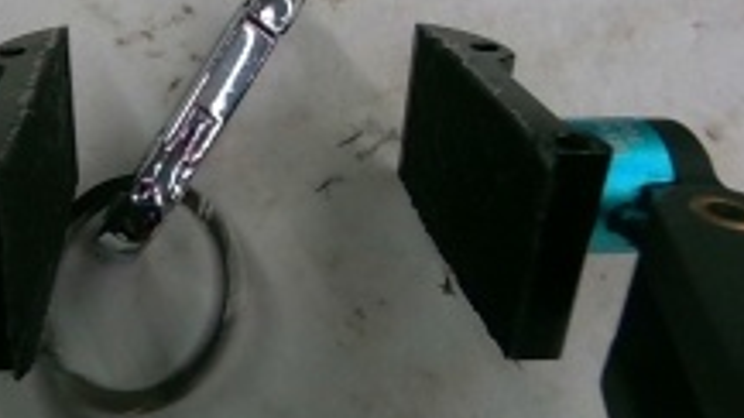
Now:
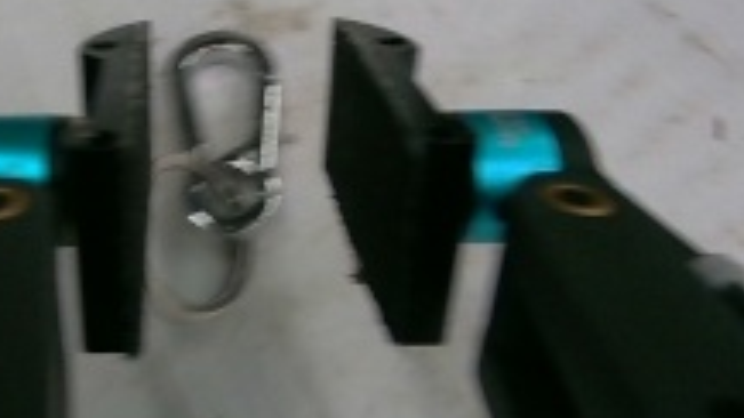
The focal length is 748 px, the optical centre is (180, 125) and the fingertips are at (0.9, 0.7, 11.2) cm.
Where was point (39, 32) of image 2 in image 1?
[27, 6]
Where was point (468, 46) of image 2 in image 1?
out of view
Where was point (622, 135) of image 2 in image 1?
out of view
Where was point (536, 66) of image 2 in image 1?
[708, 5]
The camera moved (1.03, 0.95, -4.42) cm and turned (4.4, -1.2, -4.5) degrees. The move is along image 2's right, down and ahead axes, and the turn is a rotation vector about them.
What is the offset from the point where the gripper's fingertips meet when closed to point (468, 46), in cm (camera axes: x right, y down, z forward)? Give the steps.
In image 1: out of view, so can't triangulate
Estimated depth: about 16.4 cm
Right of the camera = (x - centre x) * depth / focal length = (468 - 180) * 16.4 / 748 = 6.3 cm
Down from the camera = (y - centre y) * depth / focal length = (46 - 125) * 16.4 / 748 = -1.7 cm
Offset = (right, down, depth) - fingertips = (6.3, -1.7, 16.4) - (0.9, 0.7, 11.2) = (5.4, -2.4, 5.2) cm
Between the fingers? no
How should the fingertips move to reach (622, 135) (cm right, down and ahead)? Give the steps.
In image 1: out of view, so can't triangulate
Estimated depth: about 15.2 cm
Right of the camera = (x - centre x) * depth / focal length = (622 - 180) * 15.2 / 748 = 9.0 cm
Down from the camera = (y - centre y) * depth / focal length = (135 - 125) * 15.2 / 748 = 0.2 cm
Offset = (right, down, depth) - fingertips = (9.0, 0.2, 15.2) - (0.9, 0.7, 11.2) = (8.1, -0.5, 4.0) cm
Between the fingers? no
